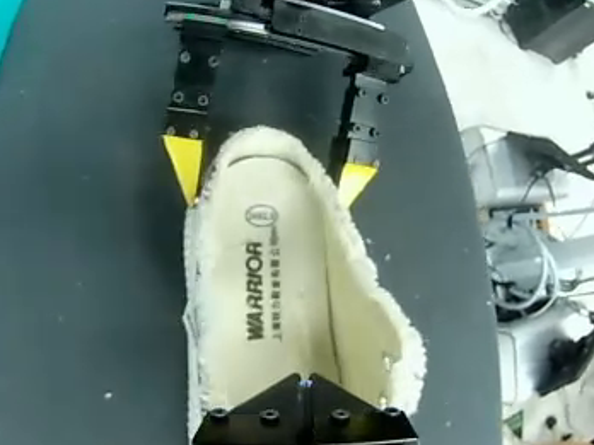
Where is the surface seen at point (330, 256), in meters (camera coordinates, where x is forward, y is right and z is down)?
(0.180, 0.017, 0.017)

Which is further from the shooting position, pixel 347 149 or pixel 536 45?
pixel 536 45

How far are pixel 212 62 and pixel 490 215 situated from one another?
100.6 cm

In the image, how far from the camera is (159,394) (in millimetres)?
177

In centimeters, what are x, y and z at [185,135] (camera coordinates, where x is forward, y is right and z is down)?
(15.9, -5.2, -4.1)

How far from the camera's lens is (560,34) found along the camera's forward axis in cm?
142.8

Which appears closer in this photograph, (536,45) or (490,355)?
(490,355)

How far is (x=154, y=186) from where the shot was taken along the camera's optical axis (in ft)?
0.67

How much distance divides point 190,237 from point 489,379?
243 millimetres

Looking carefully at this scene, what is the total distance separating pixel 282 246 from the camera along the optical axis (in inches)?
7.40

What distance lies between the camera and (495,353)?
0.796 feet

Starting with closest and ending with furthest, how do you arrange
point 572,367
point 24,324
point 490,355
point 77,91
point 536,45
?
point 24,324 → point 77,91 → point 490,355 → point 572,367 → point 536,45

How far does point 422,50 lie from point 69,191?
0.31m

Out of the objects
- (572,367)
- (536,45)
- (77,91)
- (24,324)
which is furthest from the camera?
(536,45)

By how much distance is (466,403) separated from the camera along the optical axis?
22.6 cm

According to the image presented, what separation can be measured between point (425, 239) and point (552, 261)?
772 millimetres

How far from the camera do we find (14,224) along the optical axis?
0.17m

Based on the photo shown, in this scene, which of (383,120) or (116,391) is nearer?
(116,391)

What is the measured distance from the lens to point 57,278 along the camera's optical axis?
17.5 cm

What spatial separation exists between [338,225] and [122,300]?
4.99 inches

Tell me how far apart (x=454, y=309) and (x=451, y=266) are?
3.2cm

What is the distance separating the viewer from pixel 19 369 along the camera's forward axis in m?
0.15

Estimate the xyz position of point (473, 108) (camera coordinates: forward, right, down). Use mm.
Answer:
(1339, 735, -498)
